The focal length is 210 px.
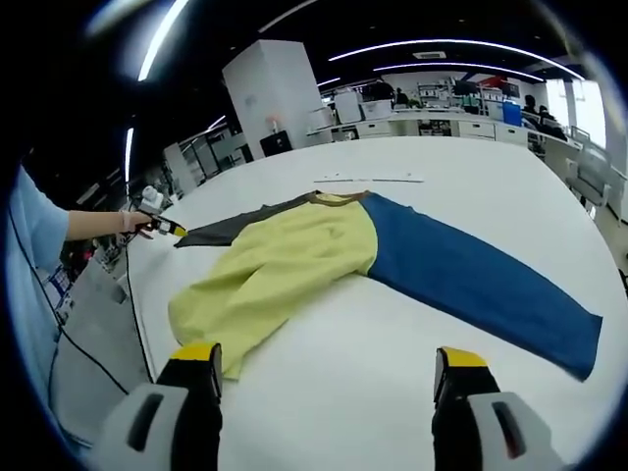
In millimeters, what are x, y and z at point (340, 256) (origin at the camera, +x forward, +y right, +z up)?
(250, 20, -8)

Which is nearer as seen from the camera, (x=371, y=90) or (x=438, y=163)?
(x=438, y=163)

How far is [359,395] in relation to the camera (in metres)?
0.130

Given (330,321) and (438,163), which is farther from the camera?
(438,163)

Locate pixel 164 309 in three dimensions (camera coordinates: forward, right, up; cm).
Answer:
(28.2, -29.0, -10.8)

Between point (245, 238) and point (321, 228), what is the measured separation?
14.7 centimetres

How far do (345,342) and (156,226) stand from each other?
0.605m

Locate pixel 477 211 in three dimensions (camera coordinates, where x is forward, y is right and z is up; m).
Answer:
(0.262, 0.245, 0.062)

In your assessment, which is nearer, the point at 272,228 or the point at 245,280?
the point at 245,280

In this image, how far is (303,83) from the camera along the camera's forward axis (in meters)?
2.323

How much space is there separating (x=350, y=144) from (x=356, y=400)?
3.254ft

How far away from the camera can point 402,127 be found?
230.3cm

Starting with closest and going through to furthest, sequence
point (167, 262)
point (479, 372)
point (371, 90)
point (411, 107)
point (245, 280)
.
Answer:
point (479, 372) → point (245, 280) → point (167, 262) → point (371, 90) → point (411, 107)

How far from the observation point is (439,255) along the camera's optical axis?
21.8 centimetres

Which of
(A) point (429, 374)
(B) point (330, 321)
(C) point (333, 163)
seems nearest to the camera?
(A) point (429, 374)

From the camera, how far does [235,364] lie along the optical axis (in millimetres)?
175

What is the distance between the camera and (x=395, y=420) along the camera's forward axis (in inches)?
4.15

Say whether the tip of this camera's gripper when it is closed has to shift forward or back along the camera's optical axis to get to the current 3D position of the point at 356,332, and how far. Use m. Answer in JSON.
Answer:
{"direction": "forward", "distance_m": 0.052}

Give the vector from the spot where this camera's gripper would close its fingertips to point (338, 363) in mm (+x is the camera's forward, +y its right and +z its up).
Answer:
(31, 0, -42)

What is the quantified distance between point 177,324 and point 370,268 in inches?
10.59

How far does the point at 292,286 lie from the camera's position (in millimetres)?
221

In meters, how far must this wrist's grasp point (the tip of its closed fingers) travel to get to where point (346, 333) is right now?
0.058

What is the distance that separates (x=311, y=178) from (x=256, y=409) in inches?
22.89

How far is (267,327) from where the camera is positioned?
0.204 meters

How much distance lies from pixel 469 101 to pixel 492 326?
573.6 centimetres

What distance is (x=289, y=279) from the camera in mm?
232

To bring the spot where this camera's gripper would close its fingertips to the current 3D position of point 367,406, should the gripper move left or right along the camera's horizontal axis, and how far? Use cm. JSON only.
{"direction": "right", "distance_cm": 2.1}
